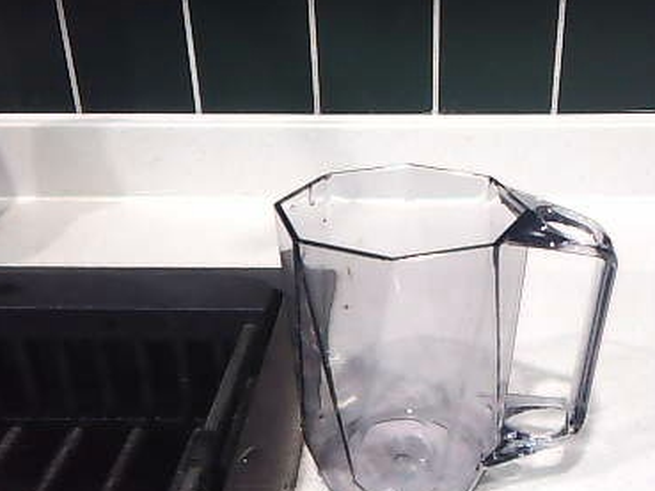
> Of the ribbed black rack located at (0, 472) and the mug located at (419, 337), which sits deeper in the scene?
The ribbed black rack.
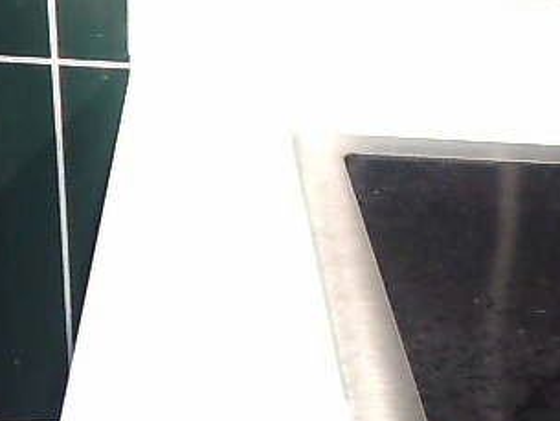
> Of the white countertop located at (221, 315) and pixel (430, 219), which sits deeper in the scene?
Pixel (430, 219).
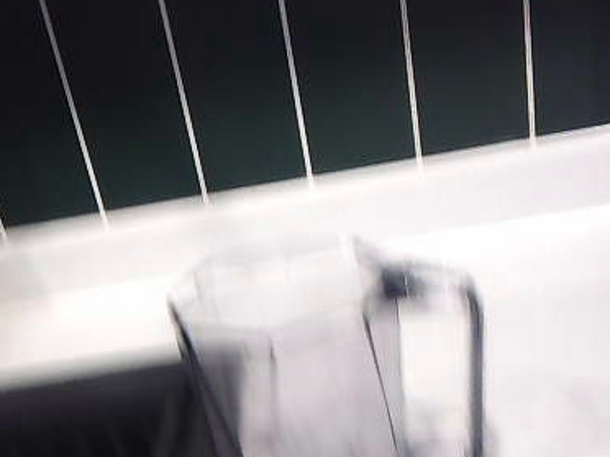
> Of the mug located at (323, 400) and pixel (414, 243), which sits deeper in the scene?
Pixel (414, 243).
